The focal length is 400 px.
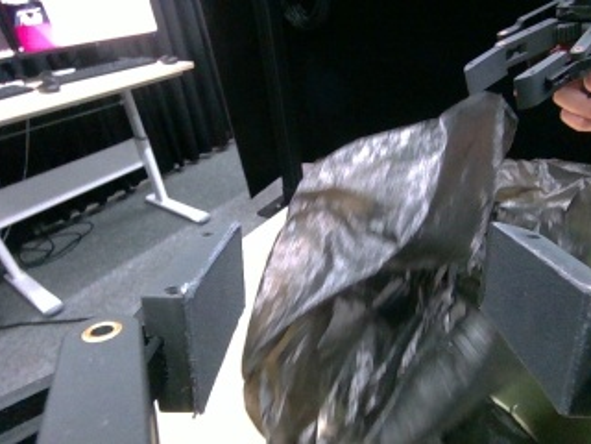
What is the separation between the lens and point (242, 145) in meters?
1.746

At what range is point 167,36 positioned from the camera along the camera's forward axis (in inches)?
92.84

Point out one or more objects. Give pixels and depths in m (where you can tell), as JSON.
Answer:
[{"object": "white desk", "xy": [72, 91], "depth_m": 1.516}, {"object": "bag", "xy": [381, 278]}]

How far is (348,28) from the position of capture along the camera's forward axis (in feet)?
4.538

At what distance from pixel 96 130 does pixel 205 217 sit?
29.34 inches

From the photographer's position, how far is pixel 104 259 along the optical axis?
6.275 ft

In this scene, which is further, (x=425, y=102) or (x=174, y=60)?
(x=174, y=60)

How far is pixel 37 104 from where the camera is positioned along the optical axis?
1.422 meters

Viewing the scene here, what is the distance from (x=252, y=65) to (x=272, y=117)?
23.6cm

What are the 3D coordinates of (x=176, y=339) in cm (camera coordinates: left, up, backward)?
(2.0, -2.0, -7.0)

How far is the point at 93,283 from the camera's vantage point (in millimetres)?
1759

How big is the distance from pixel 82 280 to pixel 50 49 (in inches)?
40.15

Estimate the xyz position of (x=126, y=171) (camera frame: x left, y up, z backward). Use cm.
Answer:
(86.8, 26.3, -214.9)

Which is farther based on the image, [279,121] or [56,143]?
[56,143]

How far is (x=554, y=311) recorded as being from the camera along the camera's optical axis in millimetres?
71

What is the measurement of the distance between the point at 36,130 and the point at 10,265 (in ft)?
2.128

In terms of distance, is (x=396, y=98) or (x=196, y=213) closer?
(x=396, y=98)

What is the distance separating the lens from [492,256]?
94 mm
